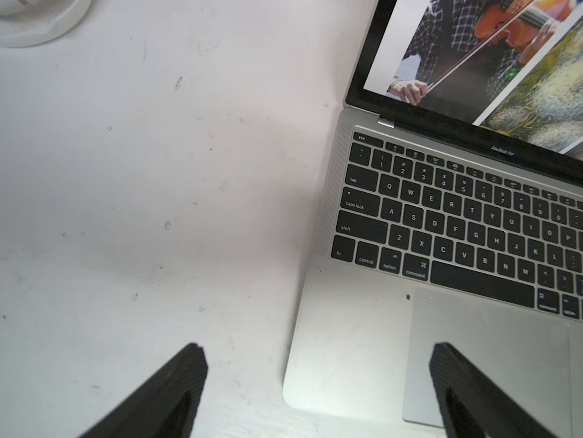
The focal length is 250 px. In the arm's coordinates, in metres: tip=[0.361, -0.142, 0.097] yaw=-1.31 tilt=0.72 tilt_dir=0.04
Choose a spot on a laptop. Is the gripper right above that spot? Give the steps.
Laptop: pixel (502, 140)
Spot straight below the gripper: (298, 318)
Error right in the picture ≈ 0.182 m
Error up in the picture ≈ 0.138 m
Picture right, in the arm's axes = (cos(yaw), sin(yaw)) = (cos(-1.31), sin(-1.31)) = (0.258, -0.966)
Picture up, in the arm's axes = (-sin(yaw), cos(yaw)) = (0.966, 0.258)
Move = error right * picture right + error up * picture up = 0.182 * (0.258, -0.966) + 0.138 * (0.966, 0.258) = (0.180, -0.140) m
Goal = tip + move = (0.361, -0.142) + (0.180, -0.140) = (0.541, -0.282) m
Length of the move = sqrt(0.180^2 + (-0.140)^2) = 0.228 m
Lined up (within 0.02 m)? 0.228 >= 0.02, so no
